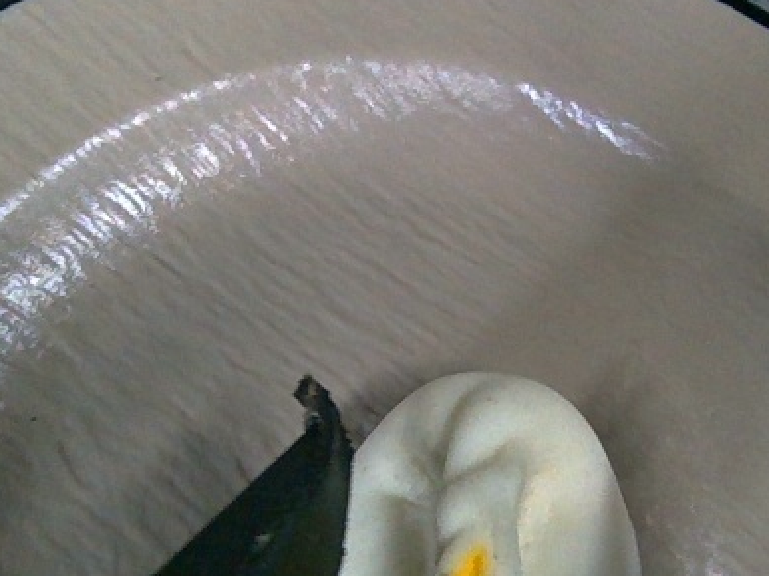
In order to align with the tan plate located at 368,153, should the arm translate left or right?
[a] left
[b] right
[a] left
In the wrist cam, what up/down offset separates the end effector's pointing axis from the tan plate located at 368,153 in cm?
up 1.4 centimetres
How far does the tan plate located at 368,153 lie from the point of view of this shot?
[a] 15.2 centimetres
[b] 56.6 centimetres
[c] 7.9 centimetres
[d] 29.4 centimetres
[a] 15.2 centimetres
